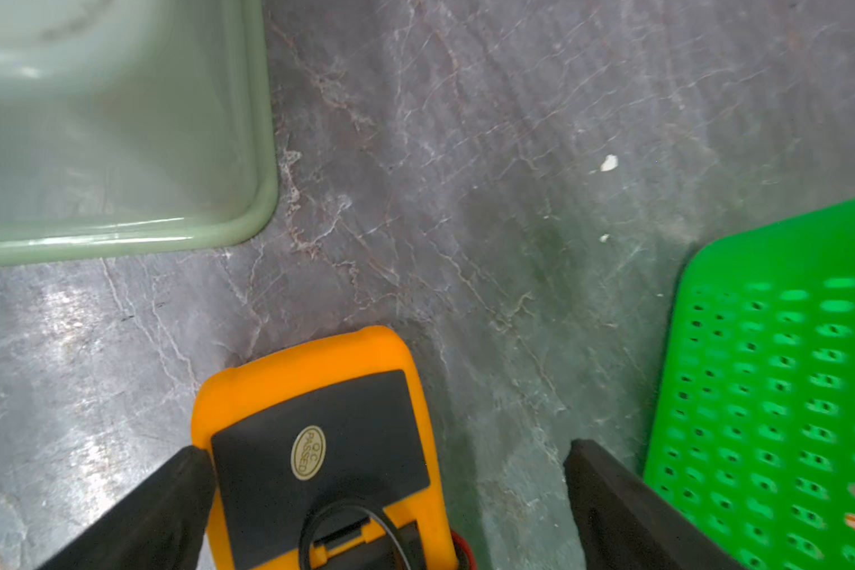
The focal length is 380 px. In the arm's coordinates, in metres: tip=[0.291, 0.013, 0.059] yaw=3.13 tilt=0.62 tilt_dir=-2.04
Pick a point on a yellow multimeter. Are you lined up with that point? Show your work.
Yellow multimeter: pixel (318, 394)
Spot straight below the gripper: (376, 447)
Gap right in the picture ~ -0.016 m
Gap up in the picture ~ 0.015 m
Picture right, in the arm's axes = (cos(yaw), sin(yaw)) = (cos(3.13), sin(3.13)) = (-1.000, 0.012)
Picture up, in the arm's axes = (-sin(yaw), cos(yaw)) = (-0.012, -1.000)
Move = gap right * picture right + gap up * picture up = -0.016 * (-1.000, 0.012) + 0.015 * (-0.012, -1.000) = (0.016, -0.015) m
Target = tip + move = (0.291, 0.013) + (0.016, -0.015) = (0.307, -0.002) m
Distance to move = sqrt(0.016**2 + (-0.015)**2) = 0.022 m
Lined up (within 0.02 m)? 0.022 >= 0.02, so no
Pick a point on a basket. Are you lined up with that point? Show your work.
Basket: pixel (786, 378)
Spot straight below the gripper: (376, 447)
Gap right in the picture ~ 0.137 m
Gap up in the picture ~ 0.013 m
Picture right, in the arm's axes = (cos(yaw), sin(yaw)) = (cos(3.13), sin(3.13)) = (-1.000, 0.012)
Picture up, in the arm's axes = (-sin(yaw), cos(yaw)) = (-0.012, -1.000)
Move = gap right * picture right + gap up * picture up = 0.137 * (-1.000, 0.012) + 0.013 * (-0.012, -1.000) = (-0.137, -0.011) m
Target = tip + move = (0.291, 0.013) + (-0.137, -0.011) = (0.154, 0.002) m
Distance to move = sqrt((-0.137)**2 + (-0.011)**2) = 0.137 m
Lined up (within 0.02 m)? 0.137 >= 0.02, so no
